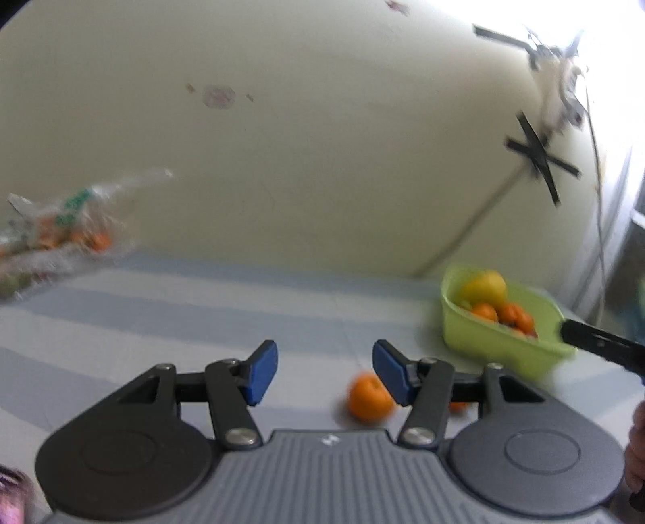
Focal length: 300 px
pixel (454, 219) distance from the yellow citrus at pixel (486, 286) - 14.2 centimeters
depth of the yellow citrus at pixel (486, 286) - 34.6 centimeters
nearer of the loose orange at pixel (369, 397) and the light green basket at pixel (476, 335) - the loose orange
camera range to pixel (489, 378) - 8.1 centimeters
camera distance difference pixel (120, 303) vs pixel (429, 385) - 16.7 centimeters
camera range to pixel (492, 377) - 8.1 centimeters
